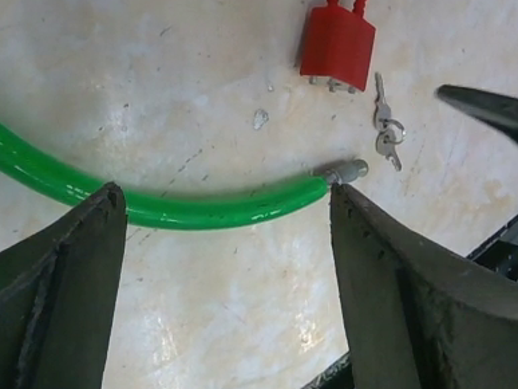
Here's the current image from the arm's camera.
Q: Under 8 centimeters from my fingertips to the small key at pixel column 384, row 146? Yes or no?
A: no
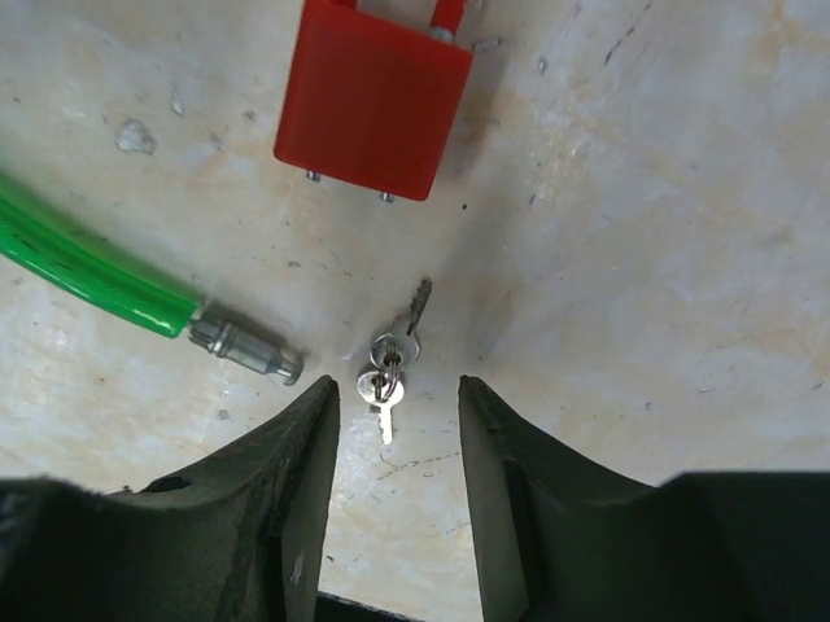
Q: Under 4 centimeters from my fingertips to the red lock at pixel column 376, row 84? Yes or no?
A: no
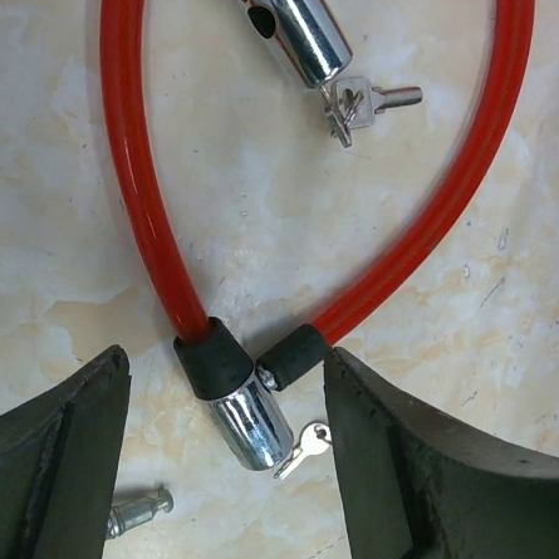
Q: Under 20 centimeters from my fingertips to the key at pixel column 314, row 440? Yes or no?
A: yes
